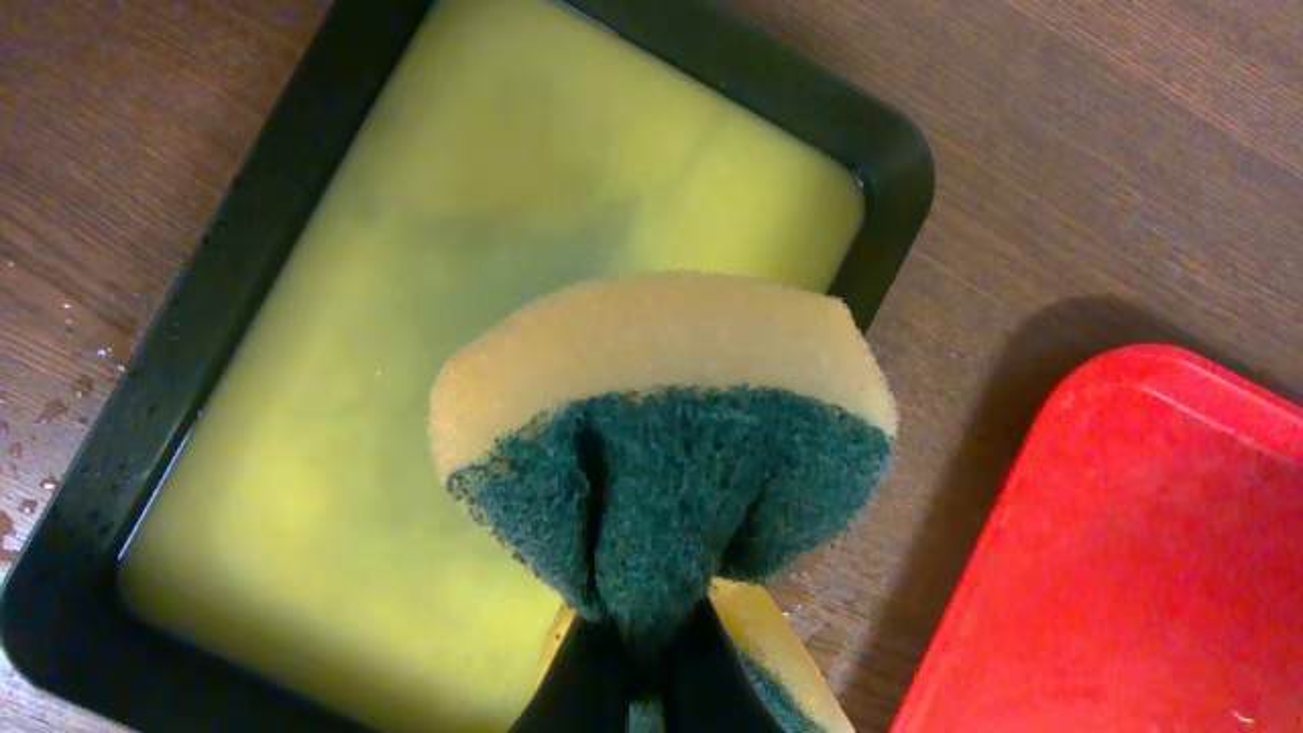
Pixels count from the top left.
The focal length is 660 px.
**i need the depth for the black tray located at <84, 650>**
0.202 metres

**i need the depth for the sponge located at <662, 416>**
0.063 metres

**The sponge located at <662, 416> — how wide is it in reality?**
0.043 metres

